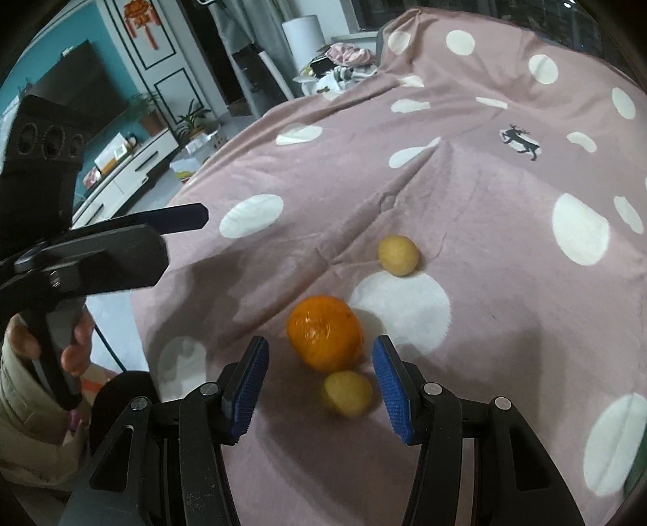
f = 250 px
1. Camera-to-spot at pixel (164,167) range? Use millimeters. Answer in a sentence.
That's 1547 mm.
2. The orange at (326,338) to the spot at pixel (165,107), how far? Use millimeters. Tell me briefly.
2407 mm
3. How much further from the camera does the spot at pixel (172,191) appear to be than the orange at (326,338)? Use millimeters. Tell me briefly.
Approximately 1243 mm.
4. Tell me the distance from the viewpoint to the spot at pixel (424,342). Use millimeters. Tell me briefly.
Approximately 140 mm.
5. distance from camera to the spot at pixel (304,381)? Use millimeters. Answer in a sentence.
The spot at pixel (304,381) sits about 132 mm away.
6. Is the distance from the camera to the spot at pixel (189,352) smaller than the distance from the camera to the spot at pixel (165,107)? True or false?
True
7. Please give distance of the spot at pixel (189,352) from the spot at pixel (304,381). Use millimeters. Tell me briefly.
Just about 103 mm.
